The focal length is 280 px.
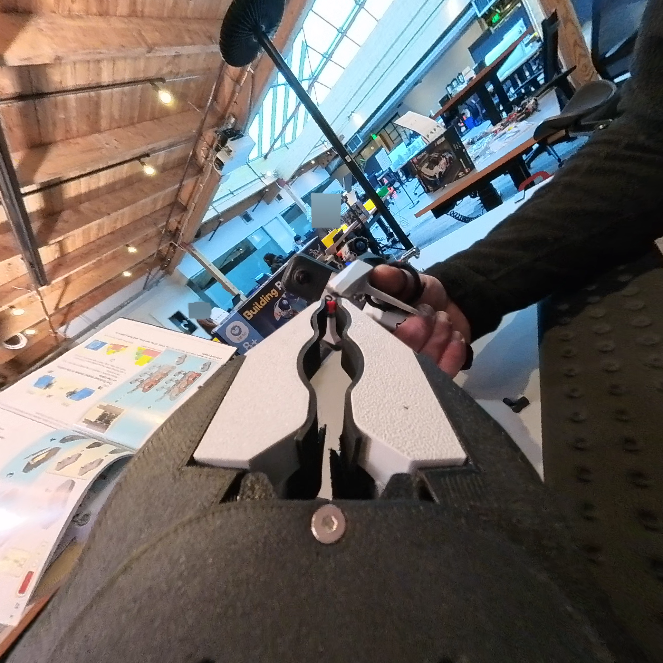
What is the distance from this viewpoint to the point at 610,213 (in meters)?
0.243

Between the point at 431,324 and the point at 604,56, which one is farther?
the point at 604,56

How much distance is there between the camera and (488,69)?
194.4 cm

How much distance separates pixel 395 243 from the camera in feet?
11.509

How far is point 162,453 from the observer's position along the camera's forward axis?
65mm

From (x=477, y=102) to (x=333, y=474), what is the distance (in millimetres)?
3669

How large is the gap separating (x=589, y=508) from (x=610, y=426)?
0.057 metres

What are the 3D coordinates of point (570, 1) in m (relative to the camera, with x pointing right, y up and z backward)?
(2.082, 2.873, -2.425)

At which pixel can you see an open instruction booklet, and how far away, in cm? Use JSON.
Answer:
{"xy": [107, 387], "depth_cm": 45.1}

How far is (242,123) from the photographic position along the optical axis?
14.555ft

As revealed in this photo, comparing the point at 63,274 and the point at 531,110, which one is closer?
the point at 531,110

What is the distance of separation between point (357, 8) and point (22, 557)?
23.460 feet

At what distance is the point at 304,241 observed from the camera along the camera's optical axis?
4.894 m

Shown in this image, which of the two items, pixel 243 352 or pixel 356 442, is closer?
pixel 356 442

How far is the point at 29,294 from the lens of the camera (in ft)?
13.980

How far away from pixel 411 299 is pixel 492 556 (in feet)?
0.645

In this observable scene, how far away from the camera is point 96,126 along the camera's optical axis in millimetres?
3164

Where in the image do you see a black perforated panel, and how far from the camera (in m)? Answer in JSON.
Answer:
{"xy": [602, 430], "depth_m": 0.185}

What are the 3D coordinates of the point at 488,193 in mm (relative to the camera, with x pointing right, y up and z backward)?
(884, 780, -1570)
